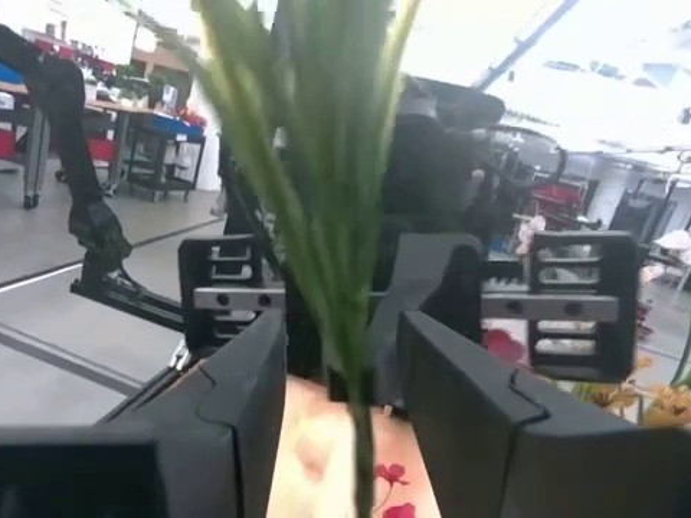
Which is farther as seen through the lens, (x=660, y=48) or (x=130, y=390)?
(x=660, y=48)

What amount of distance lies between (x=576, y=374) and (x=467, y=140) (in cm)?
10.3

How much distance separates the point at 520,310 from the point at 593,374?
0.037 m

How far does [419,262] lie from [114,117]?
489.2 cm

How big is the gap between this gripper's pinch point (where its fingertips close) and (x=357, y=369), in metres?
0.009

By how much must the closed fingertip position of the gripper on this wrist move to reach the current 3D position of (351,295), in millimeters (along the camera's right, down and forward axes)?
(1, -9, -2)

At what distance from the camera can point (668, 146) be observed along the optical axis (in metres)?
4.879

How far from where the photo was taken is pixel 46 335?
6.638 feet

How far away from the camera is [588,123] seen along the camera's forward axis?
4964mm

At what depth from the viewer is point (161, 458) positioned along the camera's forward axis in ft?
0.120

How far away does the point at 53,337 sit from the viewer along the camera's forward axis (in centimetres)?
202.8

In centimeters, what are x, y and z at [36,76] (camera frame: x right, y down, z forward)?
(-44.4, -26.2, 62.6)

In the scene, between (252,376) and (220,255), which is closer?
(252,376)

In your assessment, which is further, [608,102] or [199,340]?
[608,102]

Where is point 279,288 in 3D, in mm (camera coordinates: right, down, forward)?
(-29, 13, 201)

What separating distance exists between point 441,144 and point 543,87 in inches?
207.53

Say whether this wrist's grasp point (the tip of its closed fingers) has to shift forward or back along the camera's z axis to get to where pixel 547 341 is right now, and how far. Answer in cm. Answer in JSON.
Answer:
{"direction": "forward", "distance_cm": 8.2}

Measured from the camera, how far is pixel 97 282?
2.568ft

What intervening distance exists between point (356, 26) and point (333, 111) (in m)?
0.017

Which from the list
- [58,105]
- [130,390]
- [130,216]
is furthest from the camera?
[130,216]

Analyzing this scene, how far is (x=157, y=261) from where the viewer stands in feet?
10.580

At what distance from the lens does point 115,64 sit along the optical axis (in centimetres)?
423.4

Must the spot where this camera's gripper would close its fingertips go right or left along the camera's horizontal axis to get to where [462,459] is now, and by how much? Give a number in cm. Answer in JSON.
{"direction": "right", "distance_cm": 1.9}

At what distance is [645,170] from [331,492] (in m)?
5.496

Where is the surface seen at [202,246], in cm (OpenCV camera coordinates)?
(-6.6, -0.6, 20.9)

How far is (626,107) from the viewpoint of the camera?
4877 millimetres

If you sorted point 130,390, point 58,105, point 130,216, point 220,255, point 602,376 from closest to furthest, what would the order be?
point 602,376
point 220,255
point 58,105
point 130,390
point 130,216
